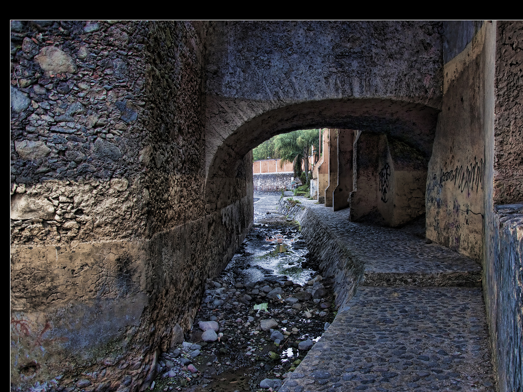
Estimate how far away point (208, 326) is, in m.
3.998
